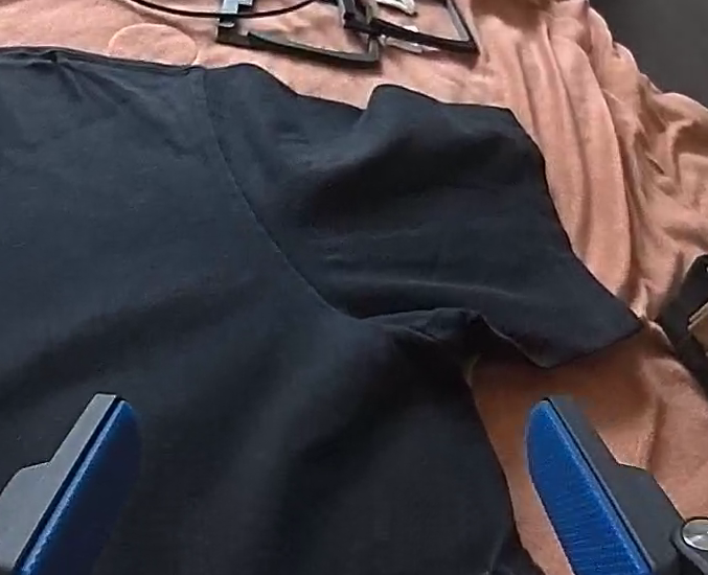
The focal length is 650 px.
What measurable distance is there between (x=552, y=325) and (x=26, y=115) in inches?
11.06

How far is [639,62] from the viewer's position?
1279 millimetres

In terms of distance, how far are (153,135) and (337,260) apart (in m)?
0.114

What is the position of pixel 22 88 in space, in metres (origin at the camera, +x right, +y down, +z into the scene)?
(-0.177, -0.104, 0.301)

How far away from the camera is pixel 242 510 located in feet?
0.687

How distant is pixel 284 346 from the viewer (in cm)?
25.2

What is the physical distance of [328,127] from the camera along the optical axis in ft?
1.160

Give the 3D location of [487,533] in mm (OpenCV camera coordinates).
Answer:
(51, 93, 228)

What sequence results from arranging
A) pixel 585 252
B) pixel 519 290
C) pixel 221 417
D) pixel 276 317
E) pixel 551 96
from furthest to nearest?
1. pixel 551 96
2. pixel 585 252
3. pixel 519 290
4. pixel 276 317
5. pixel 221 417

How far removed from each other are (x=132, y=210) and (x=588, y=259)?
245mm

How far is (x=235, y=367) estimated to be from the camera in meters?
0.242

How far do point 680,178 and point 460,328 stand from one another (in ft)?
1.012

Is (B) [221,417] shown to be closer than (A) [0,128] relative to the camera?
Yes

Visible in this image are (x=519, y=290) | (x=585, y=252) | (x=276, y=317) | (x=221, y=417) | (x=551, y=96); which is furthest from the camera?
(x=551, y=96)

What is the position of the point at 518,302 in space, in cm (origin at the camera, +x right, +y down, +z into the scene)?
(7.8, 0.8, 30.2)

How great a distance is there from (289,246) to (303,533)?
0.420 feet

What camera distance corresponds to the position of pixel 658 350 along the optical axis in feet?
1.088

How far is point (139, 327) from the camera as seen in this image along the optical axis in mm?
241

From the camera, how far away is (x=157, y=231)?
271 millimetres

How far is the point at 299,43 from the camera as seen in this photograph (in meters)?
0.405

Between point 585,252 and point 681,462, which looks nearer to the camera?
point 681,462

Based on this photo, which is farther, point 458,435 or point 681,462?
point 681,462

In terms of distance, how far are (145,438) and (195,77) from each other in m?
0.215
